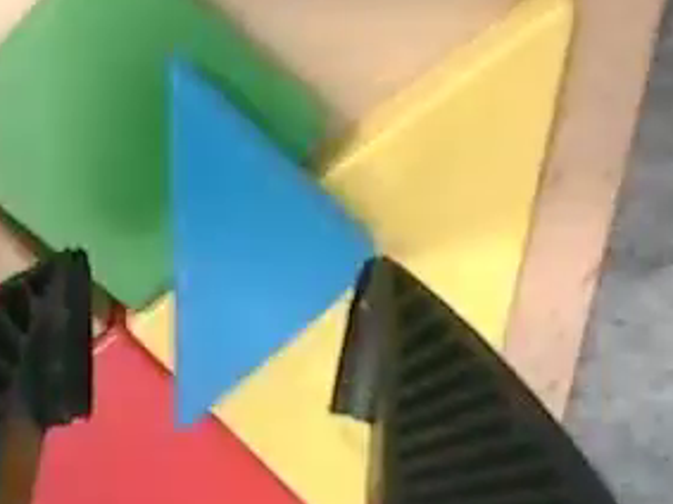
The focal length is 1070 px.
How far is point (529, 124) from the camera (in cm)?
12.9
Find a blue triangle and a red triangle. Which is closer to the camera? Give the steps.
Blue triangle: pixel (250, 227), depth: about 12.7 cm
Red triangle: pixel (155, 498), depth: about 15.1 cm
Depths: 12.7 < 15.1
Closer to the camera: blue triangle
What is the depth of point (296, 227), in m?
0.127
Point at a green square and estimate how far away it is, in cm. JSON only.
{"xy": [72, 122], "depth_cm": 13.0}
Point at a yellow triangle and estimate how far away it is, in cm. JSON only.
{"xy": [479, 146], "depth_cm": 13.1}
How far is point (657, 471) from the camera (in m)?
0.157
